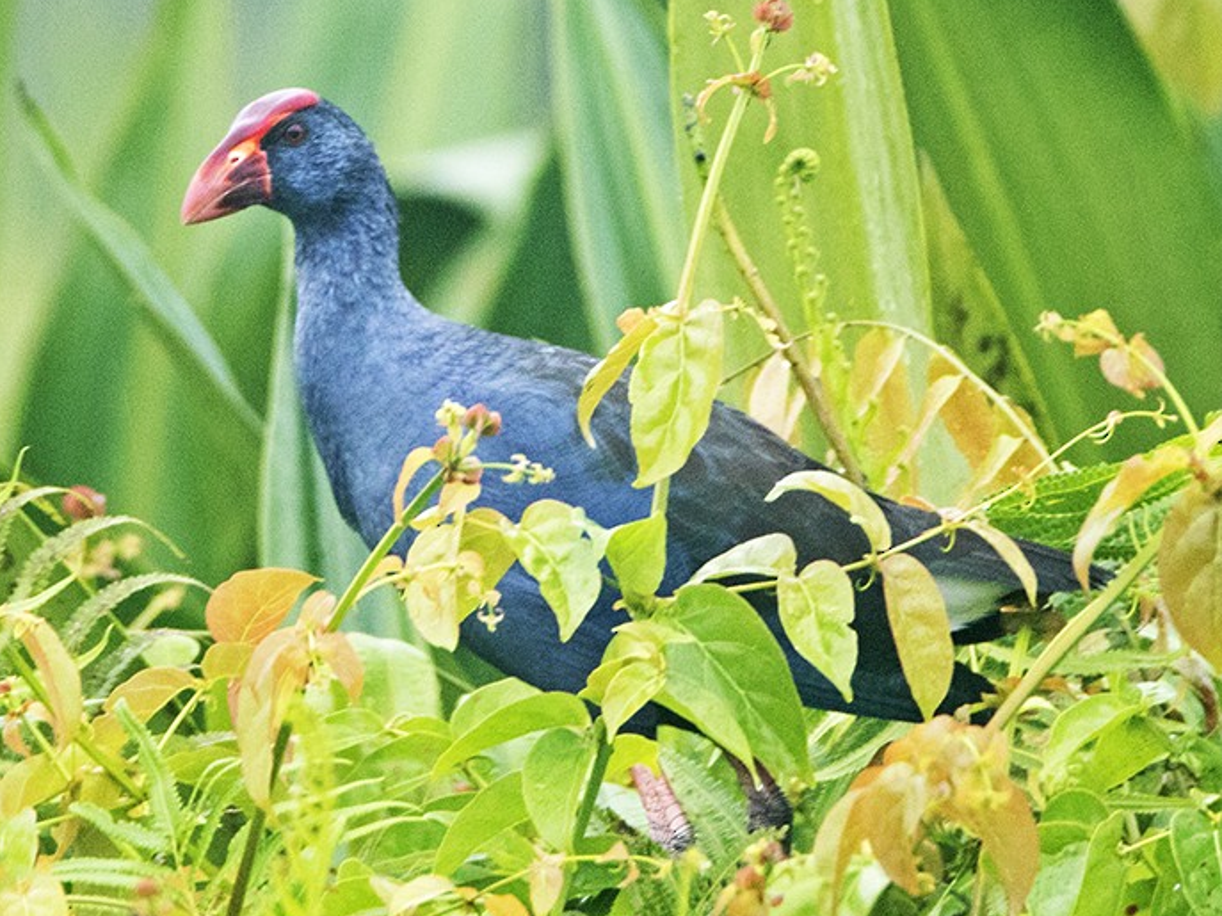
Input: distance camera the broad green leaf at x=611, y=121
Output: 131.8cm
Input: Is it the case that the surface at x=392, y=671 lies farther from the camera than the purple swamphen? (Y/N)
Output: N
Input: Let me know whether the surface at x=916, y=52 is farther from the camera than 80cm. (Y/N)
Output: Y
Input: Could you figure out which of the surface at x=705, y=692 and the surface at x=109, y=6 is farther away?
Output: The surface at x=109, y=6
